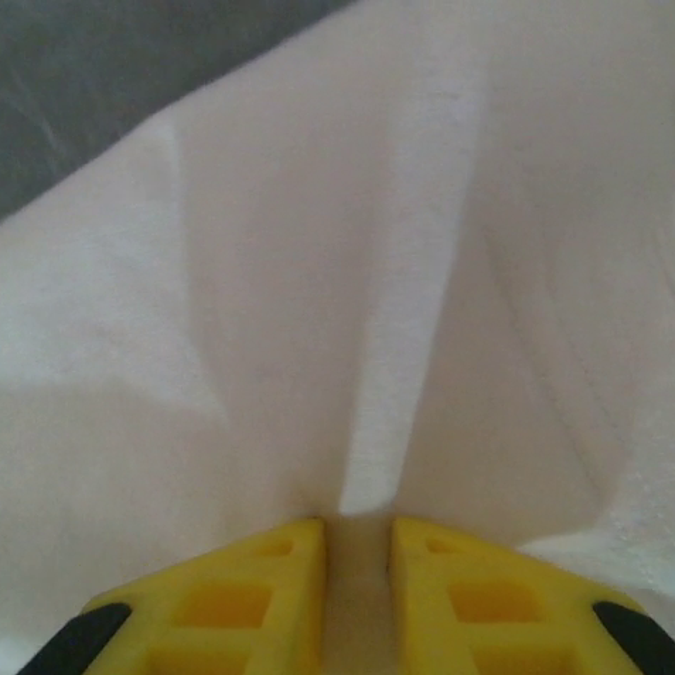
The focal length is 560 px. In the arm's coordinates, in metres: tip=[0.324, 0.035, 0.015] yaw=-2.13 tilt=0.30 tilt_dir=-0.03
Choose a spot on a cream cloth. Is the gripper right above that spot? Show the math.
Cream cloth: pixel (324, 283)
Going straight down, the gripper lands at: (360, 543)
Offset right in the image ≈ -0.006 m
Offset up in the image ≈ 0.044 m
Image right, in the arm's axes = (cos(yaw), sin(yaw)) = (cos(-2.13), sin(-2.13)) = (-0.531, -0.848)
Image up, in the arm's axes = (-sin(yaw), cos(yaw)) = (0.848, -0.531)
Move = offset right × image right + offset up × image up = -0.006 × (-0.531, -0.848) + 0.044 × (0.848, -0.531) = (0.040, -0.018) m
Goal = tip + move = (0.324, 0.035) + (0.040, -0.018) = (0.364, 0.017) m
Distance to move = √(0.040² + (-0.018)²) = 0.044 m
Lined up (within 0.02 m)? 0.044 ≥ 0.02, so no
